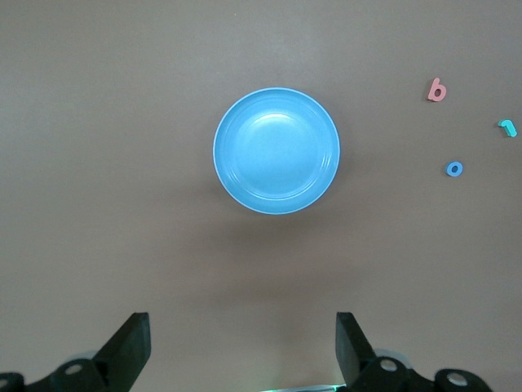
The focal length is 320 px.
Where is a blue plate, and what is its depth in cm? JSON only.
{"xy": [276, 142], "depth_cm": 50.7}
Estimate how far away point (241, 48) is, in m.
0.47
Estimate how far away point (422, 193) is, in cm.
53.2
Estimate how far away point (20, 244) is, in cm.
56.6
